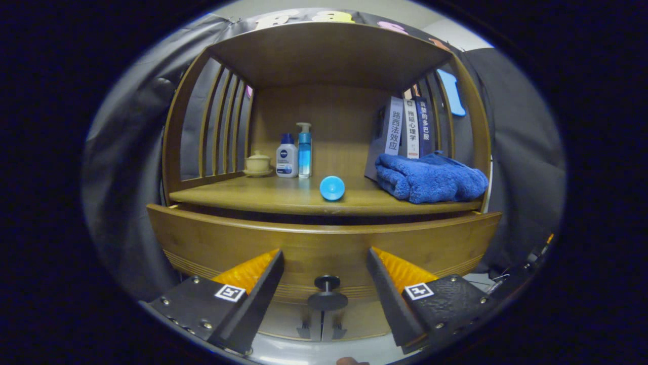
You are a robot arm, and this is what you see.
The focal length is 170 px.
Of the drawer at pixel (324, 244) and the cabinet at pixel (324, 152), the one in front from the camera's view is the drawer.
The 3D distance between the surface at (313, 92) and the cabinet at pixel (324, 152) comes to twenty-six centimetres.
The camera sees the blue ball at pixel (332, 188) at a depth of twenty-one centimetres.
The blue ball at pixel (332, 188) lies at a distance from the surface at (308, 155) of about twenty-nine centimetres.
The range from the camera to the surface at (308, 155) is forty-six centimetres.
